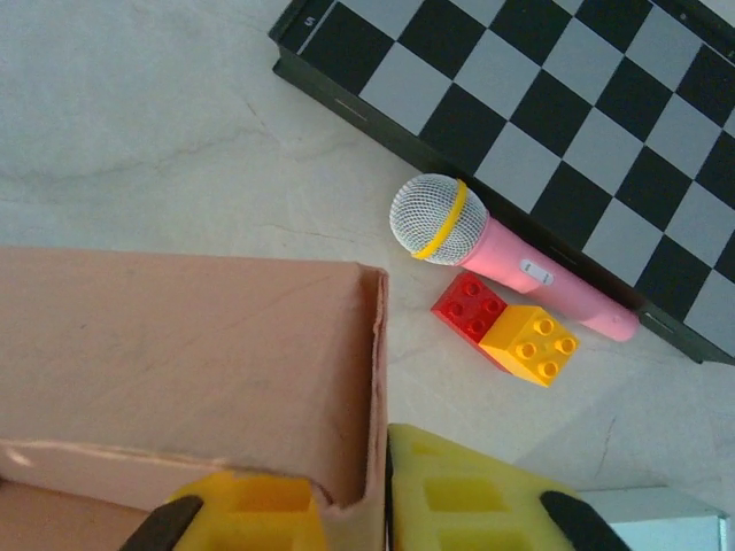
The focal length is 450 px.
[request] Starting from the pink microphone at (507,257), which way in the image do you go to reach the checkerboard at (551,105): up or down?
[reply] up
[request] If only the gripper can move, must it move right to line up with the checkerboard at (551,105)?
[reply] yes
[request] The pink microphone at (507,257) stays still: does the gripper need to go right to line up with it?
[reply] yes
